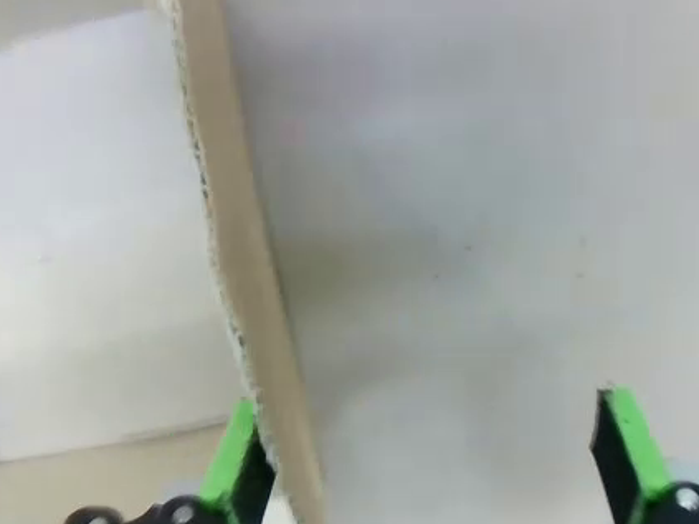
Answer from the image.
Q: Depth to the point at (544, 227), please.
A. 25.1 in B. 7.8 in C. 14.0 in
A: C
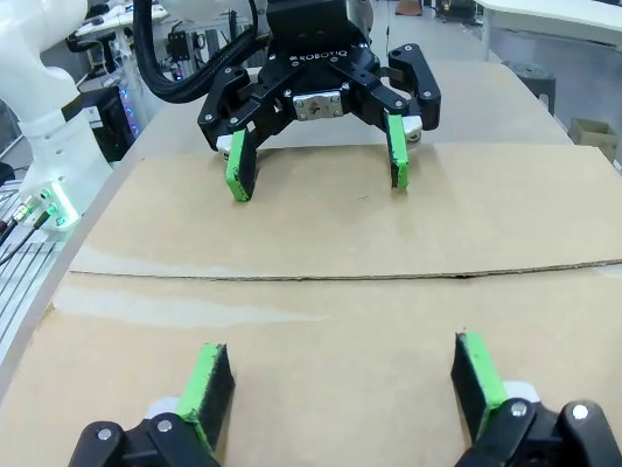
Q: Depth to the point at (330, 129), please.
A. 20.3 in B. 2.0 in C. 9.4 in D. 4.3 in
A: A
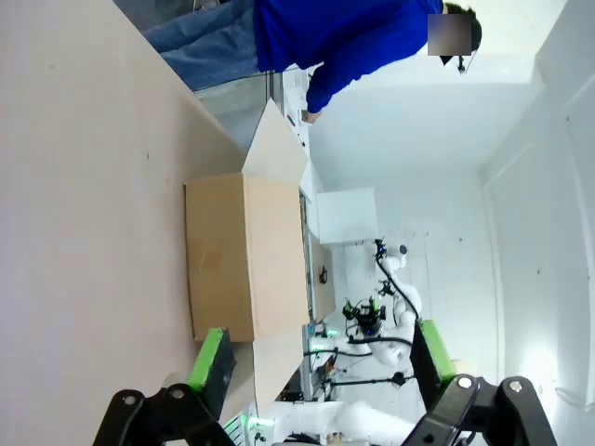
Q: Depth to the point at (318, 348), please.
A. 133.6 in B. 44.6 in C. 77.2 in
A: C
